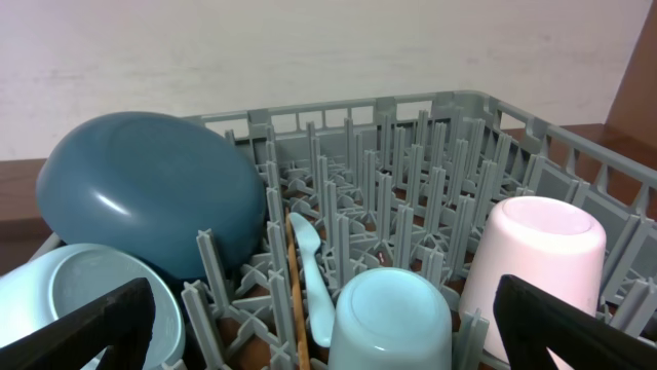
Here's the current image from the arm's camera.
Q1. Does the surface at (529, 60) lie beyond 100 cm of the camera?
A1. no

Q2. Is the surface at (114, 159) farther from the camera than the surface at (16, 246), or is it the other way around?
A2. the surface at (16, 246)

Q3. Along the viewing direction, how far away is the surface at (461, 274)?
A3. 31.0 cm

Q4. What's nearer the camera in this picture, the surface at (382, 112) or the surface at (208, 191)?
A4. the surface at (208, 191)

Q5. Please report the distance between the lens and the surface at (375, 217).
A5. 38.5 cm

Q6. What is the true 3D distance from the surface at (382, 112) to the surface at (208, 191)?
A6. 30.3 cm

